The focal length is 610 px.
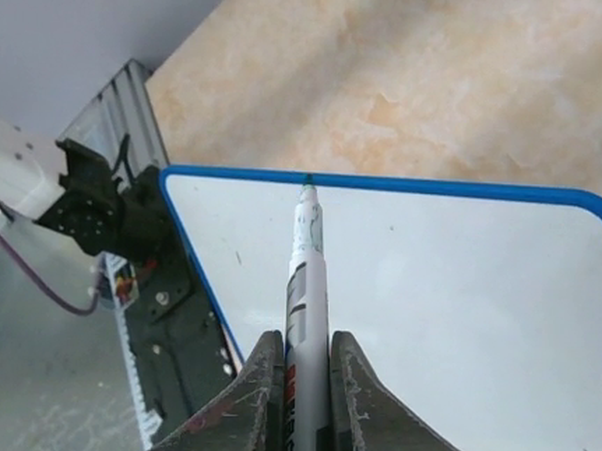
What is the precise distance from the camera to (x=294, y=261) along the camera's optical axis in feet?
0.506

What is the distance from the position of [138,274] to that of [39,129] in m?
0.350

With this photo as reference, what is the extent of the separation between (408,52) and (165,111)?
1.146 feet

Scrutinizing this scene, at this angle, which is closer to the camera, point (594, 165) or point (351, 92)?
point (594, 165)

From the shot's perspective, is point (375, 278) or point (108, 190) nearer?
point (375, 278)

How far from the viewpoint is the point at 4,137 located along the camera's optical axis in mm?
541

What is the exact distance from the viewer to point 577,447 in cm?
30.3

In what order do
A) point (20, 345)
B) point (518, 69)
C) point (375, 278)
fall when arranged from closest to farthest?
point (375, 278) < point (518, 69) < point (20, 345)

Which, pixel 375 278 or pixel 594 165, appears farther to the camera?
pixel 594 165

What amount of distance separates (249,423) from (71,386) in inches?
27.10

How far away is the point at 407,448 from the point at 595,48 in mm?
458

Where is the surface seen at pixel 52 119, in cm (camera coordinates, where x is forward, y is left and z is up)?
(90.0, 35.9, 15.2)

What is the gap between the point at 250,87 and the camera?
27.23 inches

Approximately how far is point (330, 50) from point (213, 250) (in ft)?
0.973

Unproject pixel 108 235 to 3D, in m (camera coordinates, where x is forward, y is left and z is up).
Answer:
(0.621, 0.194, -0.011)

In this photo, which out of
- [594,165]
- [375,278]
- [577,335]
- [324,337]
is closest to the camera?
[324,337]

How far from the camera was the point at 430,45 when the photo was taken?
54.9cm

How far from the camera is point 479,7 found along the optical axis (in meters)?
0.529

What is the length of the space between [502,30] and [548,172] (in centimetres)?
14.3

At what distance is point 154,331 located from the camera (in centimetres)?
64.3

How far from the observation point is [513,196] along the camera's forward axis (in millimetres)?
247

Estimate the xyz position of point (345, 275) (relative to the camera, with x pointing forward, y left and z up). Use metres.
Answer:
(0.343, -0.026, -0.029)

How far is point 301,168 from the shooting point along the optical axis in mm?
599
